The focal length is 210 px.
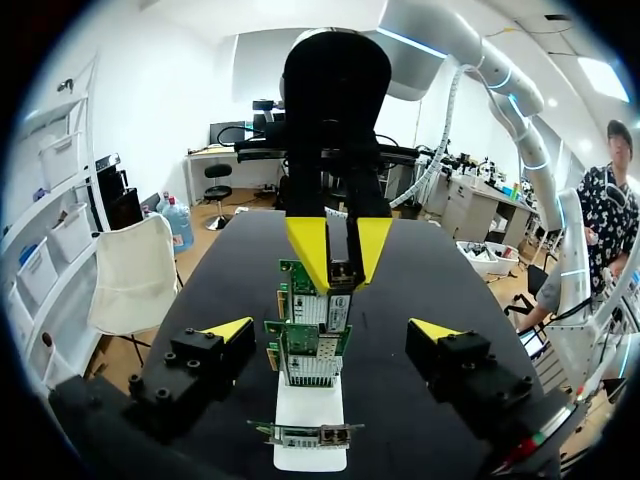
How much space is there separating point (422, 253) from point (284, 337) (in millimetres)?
467

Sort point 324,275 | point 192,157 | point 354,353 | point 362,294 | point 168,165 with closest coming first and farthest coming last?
1. point 324,275
2. point 354,353
3. point 362,294
4. point 168,165
5. point 192,157

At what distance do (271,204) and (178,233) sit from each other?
1.315 m

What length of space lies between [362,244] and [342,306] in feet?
0.136

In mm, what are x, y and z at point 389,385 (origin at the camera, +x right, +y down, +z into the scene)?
(81, 192, 233)

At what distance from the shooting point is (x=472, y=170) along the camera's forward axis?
5.785ft

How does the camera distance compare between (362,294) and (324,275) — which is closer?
(324,275)

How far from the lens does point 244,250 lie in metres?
0.468

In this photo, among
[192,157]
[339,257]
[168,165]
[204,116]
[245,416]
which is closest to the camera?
[245,416]

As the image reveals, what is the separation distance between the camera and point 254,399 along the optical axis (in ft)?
0.655

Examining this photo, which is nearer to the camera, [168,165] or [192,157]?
[168,165]

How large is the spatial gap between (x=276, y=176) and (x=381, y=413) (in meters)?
3.053

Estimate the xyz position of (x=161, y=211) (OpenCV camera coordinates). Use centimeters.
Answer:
(-155.3, -30.7, 146.7)

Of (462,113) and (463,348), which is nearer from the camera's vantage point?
(463,348)

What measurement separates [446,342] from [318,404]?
0.213 metres

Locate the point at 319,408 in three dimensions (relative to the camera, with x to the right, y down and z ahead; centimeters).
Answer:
(-1.3, 19.8, 19.7)

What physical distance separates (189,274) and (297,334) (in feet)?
5.464

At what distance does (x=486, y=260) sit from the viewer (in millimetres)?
1538

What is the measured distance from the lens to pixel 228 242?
0.488m

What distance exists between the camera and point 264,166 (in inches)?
109.38

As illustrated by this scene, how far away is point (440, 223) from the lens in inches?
81.04

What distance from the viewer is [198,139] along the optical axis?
2.243 meters

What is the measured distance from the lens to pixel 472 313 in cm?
34.5
